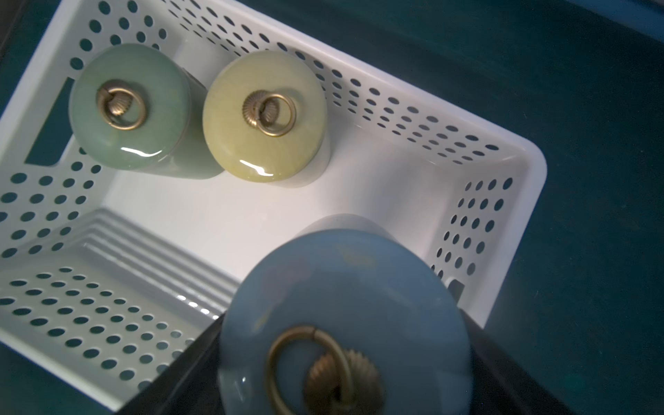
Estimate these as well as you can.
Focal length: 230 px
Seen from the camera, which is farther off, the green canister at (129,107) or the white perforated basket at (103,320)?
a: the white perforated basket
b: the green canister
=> a
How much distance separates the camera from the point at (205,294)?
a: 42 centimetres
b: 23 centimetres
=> b
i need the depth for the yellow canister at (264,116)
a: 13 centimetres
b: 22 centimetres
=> a
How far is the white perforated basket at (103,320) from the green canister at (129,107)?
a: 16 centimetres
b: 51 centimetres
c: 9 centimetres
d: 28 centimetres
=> a
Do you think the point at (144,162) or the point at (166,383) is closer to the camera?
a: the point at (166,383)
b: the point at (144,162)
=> a
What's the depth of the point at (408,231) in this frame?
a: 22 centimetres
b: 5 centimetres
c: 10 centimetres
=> a
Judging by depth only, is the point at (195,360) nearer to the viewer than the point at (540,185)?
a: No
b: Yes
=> b
